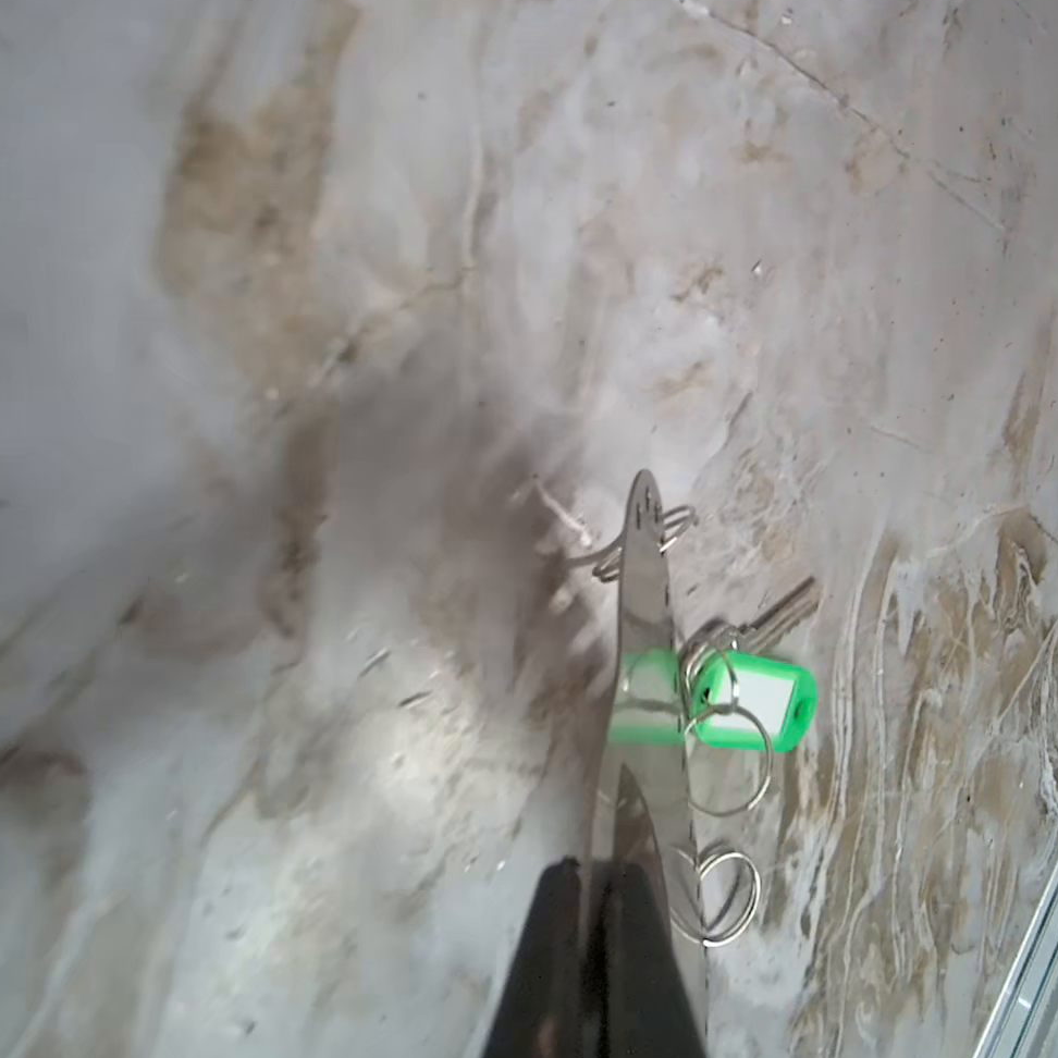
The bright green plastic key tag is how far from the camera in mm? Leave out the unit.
186
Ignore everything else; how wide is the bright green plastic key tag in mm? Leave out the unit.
24
